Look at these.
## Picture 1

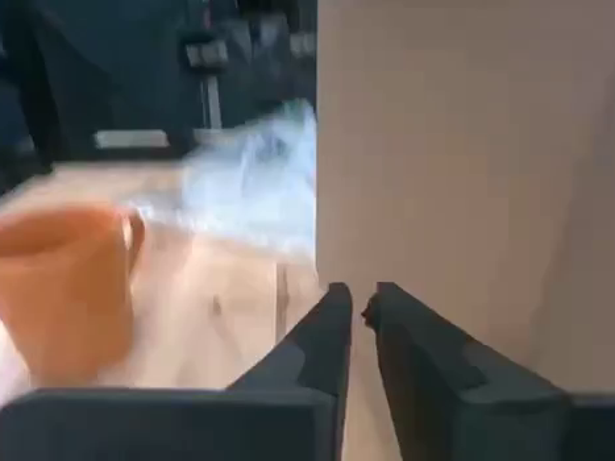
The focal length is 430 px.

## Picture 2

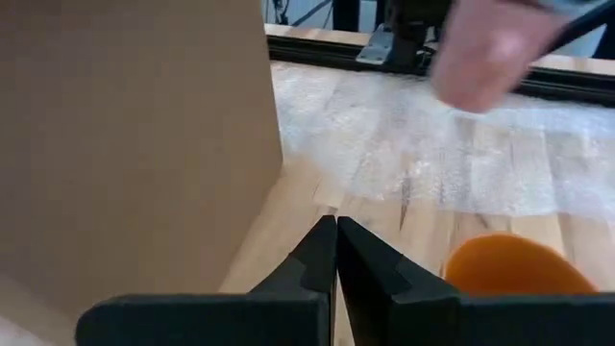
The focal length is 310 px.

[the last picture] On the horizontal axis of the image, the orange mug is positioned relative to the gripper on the right.
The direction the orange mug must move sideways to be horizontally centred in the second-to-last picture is right.
